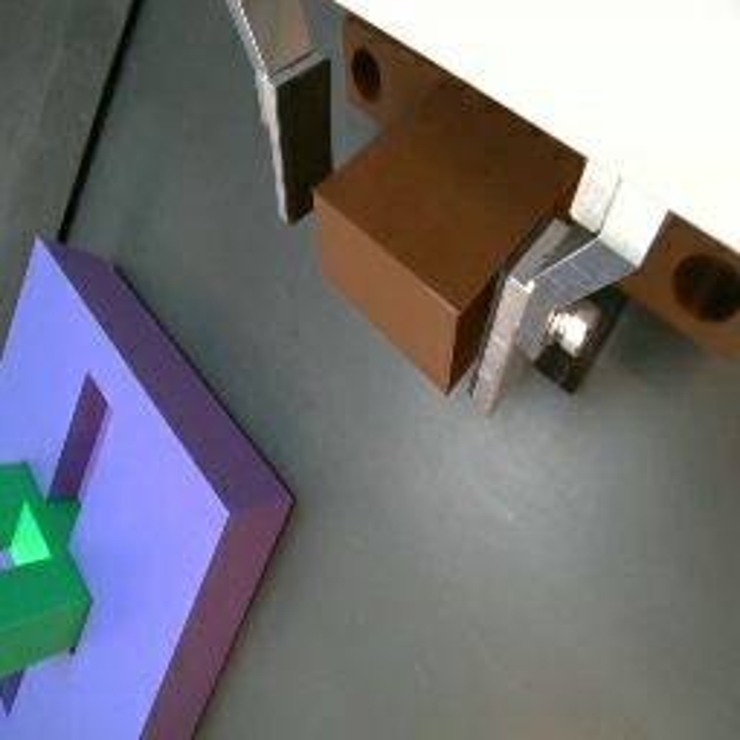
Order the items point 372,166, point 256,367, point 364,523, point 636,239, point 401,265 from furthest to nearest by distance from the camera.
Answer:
point 256,367
point 364,523
point 372,166
point 401,265
point 636,239

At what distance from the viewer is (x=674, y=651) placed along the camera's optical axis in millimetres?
175

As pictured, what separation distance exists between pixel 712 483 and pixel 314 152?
175mm

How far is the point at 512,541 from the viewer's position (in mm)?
205

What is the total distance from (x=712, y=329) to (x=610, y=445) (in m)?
0.053

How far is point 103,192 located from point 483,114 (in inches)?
13.23

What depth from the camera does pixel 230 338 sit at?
0.293 m

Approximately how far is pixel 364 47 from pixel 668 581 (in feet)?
0.687

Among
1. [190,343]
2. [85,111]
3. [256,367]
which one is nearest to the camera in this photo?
[256,367]

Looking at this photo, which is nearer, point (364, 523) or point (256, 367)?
point (364, 523)

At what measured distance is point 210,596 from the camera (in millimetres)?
231

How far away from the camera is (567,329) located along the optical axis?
0.111 m

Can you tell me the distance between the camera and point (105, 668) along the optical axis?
0.249 metres

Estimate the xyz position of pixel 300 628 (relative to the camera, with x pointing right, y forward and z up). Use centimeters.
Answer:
(-3.9, 25.3, -10.9)

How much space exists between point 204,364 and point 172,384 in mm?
35

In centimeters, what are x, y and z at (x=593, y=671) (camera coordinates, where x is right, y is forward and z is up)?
(9.2, 18.7, -9.3)

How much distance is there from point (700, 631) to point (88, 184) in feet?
1.527

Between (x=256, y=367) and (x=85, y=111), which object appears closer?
(x=256, y=367)

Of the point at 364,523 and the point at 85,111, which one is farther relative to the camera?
the point at 85,111

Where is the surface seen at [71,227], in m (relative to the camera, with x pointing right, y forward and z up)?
(-0.264, 0.392, 0.094)

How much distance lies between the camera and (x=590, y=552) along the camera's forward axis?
0.190 meters

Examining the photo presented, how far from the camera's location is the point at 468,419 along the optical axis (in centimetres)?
21.8

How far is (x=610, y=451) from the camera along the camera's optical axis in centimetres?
18.9
